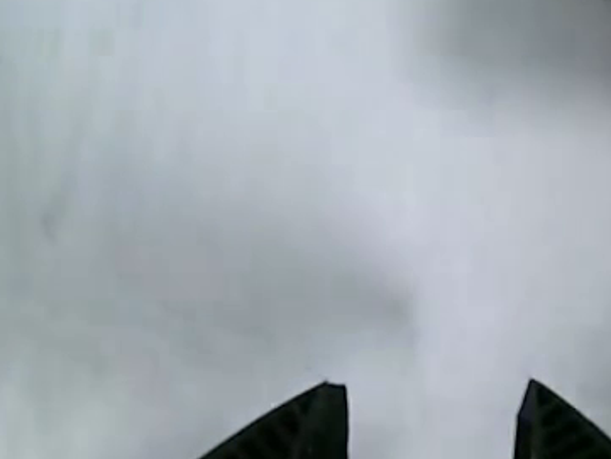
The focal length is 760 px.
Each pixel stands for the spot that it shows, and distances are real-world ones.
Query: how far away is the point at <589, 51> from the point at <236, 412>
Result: Around 10.2 centimeters, point to point.
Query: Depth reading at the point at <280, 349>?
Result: That's 15.4 centimeters.
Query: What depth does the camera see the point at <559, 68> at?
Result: Depth: 15.4 centimeters.
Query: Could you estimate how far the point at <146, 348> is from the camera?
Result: It's roughly 15.7 centimeters from the lens.
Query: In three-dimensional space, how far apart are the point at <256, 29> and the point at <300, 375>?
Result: That's roughly 7.0 centimeters.
